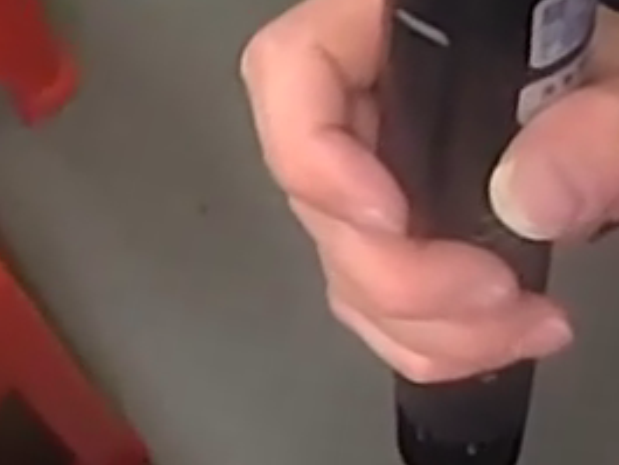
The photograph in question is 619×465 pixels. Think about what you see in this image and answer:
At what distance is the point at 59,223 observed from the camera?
1.348 metres

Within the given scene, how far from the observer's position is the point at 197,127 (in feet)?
4.624

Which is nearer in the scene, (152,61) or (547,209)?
(547,209)

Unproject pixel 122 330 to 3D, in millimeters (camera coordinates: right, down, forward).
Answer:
(-171, 90, 1322)

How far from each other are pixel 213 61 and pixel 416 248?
3.739 feet

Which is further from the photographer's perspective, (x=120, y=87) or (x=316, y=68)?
(x=120, y=87)

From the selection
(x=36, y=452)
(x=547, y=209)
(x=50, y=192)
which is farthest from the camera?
(x=50, y=192)

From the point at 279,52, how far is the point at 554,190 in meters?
0.063

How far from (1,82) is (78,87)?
0.080 m

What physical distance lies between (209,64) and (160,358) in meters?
0.300

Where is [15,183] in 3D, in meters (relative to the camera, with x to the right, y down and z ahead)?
(-0.275, -0.046, 1.340)

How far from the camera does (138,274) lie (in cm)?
135.7

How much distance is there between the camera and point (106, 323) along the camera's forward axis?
4.333 ft

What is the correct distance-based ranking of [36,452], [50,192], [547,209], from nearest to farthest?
1. [547,209]
2. [36,452]
3. [50,192]

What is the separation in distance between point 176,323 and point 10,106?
0.259 metres

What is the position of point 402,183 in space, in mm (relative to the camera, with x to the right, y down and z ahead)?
(18, -10, 292)

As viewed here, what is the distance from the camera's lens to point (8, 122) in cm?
135.5

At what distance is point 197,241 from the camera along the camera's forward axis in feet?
4.537

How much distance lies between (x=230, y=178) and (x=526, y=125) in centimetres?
114.3

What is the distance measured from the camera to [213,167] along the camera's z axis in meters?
1.406

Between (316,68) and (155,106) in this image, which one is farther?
(155,106)

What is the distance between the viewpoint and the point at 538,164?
0.268 meters

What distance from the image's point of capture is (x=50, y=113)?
53.94 inches
